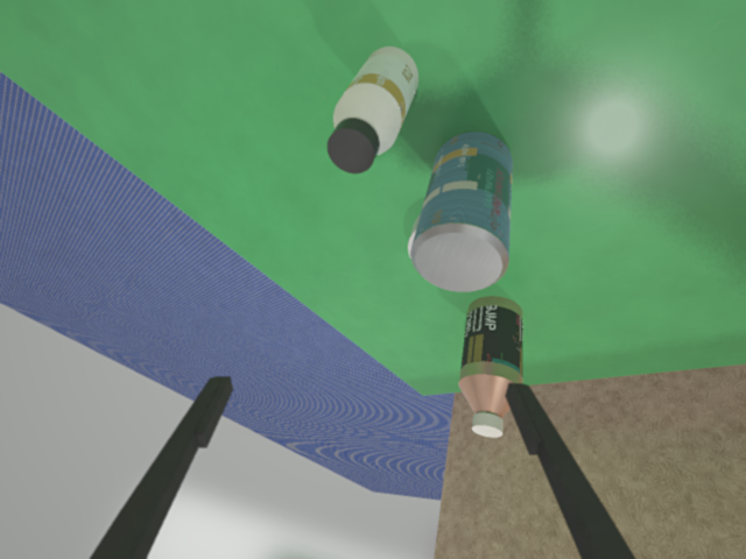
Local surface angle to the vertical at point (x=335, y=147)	90°
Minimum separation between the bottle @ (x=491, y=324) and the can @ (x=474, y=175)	15.1 cm
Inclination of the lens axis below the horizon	38°
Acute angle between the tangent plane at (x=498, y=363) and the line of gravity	0°
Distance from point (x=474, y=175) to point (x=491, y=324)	21.6 cm
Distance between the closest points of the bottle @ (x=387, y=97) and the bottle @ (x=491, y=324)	25.2 cm
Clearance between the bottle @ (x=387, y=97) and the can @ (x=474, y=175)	4.5 cm
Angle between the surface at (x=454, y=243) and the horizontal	0°
